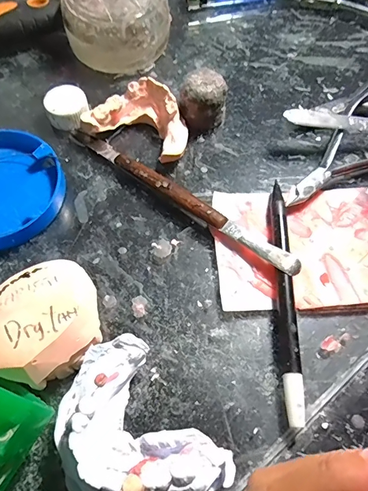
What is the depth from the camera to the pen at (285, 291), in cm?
21.3
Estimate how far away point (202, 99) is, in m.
0.251
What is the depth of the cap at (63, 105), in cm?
27.0
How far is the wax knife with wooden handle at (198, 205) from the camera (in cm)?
24.0
